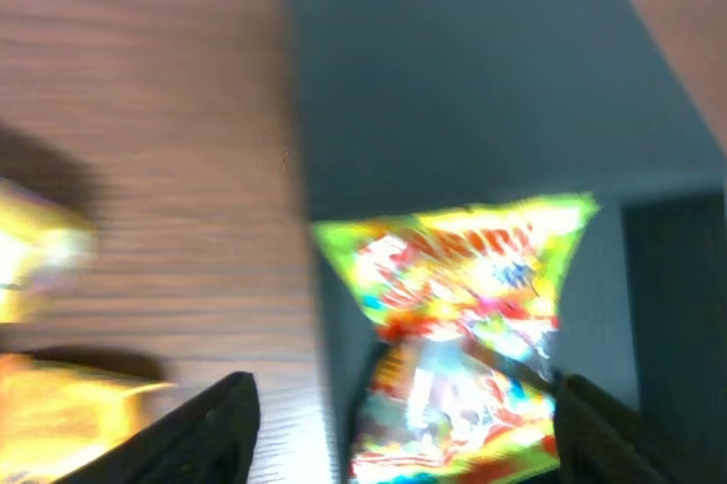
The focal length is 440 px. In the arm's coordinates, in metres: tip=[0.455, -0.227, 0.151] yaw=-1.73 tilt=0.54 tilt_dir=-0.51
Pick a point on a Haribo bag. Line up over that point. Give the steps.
Haribo bag: at (458, 269)
Where the gripper would land: (344, 315)
Offset right in the image ≈ 0.058 m
Offset up in the image ≈ 0.026 m
Image right, in the arm's axes = (cos(yaw), sin(yaw)) = (cos(-1.73), sin(-1.73)) = (-0.159, -0.987)
Image up, in the arm's axes = (-sin(yaw), cos(yaw)) = (0.987, -0.159)
Move = offset right × image right + offset up × image up = 0.058 × (-0.159, -0.987) + 0.026 × (0.987, -0.159) = (0.016, -0.061) m
Target = tip + move = (0.455, -0.227) + (0.016, -0.061) = (0.471, -0.288) m
Length of the move = √(0.016² + (-0.061)²) = 0.063 m
Already lined up (within 0.02 m)? 0.063 ≥ 0.02, so no
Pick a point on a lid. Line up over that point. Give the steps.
Lid: at (485, 101)
Where the gripper would land: (344, 315)
Offset right in the image ≈ 0.059 m
Offset up in the image ≈ 0.106 m
Image right, in the arm's axes = (cos(yaw), sin(yaw)) = (cos(-1.73), sin(-1.73)) = (-0.159, -0.987)
Image up, in the arm's axes = (-sin(yaw), cos(yaw)) = (0.987, -0.159)
Move = offset right × image right + offset up × image up = 0.059 × (-0.159, -0.987) + 0.106 × (0.987, -0.159) = (0.095, -0.075) m
Target = tip + move = (0.455, -0.227) + (0.095, -0.075) = (0.550, -0.302) m
Length of the move = √(0.095² + (-0.075)²) = 0.121 m
Already lined up (within 0.02 m)? 0.121 ≥ 0.02, so no
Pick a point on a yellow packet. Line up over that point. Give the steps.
Yellow packet: at (59, 412)
Where the gripper would land: (344, 315)
Offset right in the image ≈ -0.130 m
Offset up in the image ≈ -0.041 m
Image right, in the arm's axes = (cos(yaw), sin(yaw)) = (cos(-1.73), sin(-1.73)) = (-0.159, -0.987)
Image up, in the arm's axes = (-sin(yaw), cos(yaw)) = (0.987, -0.159)
Move = offset right × image right + offset up × image up = -0.130 × (-0.159, -0.987) + (-0.041) × (0.987, -0.159) = (-0.020, 0.135) m
Target = tip + move = (0.455, -0.227) + (-0.020, 0.135) = (0.435, -0.092) m
Length of the move = √((-0.020)² + 0.135²) = 0.136 m
Already lined up (within 0.02 m)? 0.136 ≥ 0.02, so no
